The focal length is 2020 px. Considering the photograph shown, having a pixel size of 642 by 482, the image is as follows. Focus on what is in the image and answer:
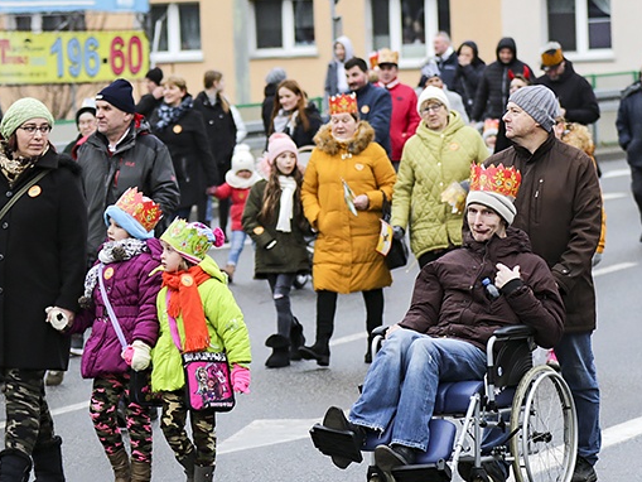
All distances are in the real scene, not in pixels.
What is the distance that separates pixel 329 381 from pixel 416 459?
4.71 m

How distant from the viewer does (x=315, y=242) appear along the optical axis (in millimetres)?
14203

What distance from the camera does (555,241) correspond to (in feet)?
31.9

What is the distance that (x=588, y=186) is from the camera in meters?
9.75

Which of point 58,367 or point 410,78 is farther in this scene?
point 410,78

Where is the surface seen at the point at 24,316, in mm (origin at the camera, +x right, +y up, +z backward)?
(-1427, -361, -9681)

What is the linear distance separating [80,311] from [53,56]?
2467 centimetres

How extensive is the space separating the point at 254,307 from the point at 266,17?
28.2m

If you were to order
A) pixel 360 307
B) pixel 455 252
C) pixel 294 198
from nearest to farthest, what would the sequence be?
pixel 455 252 < pixel 294 198 < pixel 360 307

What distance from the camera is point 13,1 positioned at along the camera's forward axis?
3431cm

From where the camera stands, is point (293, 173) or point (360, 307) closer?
point (293, 173)

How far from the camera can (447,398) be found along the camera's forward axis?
8.97 metres

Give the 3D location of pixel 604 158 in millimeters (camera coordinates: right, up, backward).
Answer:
(4495, 1308, -32338)

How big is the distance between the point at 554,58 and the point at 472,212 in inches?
465

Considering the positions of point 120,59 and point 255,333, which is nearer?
point 255,333

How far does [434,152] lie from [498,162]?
395 cm

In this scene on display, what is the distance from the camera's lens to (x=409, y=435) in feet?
28.8

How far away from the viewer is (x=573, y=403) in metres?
9.41

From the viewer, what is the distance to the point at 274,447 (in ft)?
36.6

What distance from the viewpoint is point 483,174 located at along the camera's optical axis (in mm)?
9467

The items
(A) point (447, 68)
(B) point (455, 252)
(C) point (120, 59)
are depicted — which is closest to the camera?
(B) point (455, 252)

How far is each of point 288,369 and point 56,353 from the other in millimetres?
4620

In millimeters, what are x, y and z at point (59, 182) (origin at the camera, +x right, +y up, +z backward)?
(-1277, 288, -9856)
